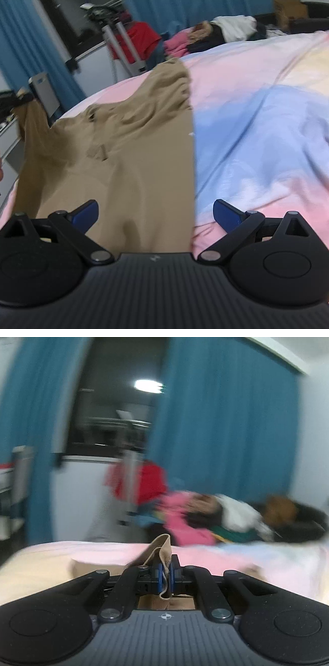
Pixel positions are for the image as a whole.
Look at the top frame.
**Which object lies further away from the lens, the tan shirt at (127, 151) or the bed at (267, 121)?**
the tan shirt

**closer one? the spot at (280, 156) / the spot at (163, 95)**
the spot at (280, 156)

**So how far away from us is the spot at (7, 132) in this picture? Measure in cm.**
104.8 cm

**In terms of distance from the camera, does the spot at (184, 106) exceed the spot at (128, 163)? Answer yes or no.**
yes

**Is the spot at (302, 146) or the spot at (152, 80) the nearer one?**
the spot at (302, 146)

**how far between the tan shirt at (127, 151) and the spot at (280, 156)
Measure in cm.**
22.9 cm

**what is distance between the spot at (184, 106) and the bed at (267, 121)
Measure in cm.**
15.8 cm

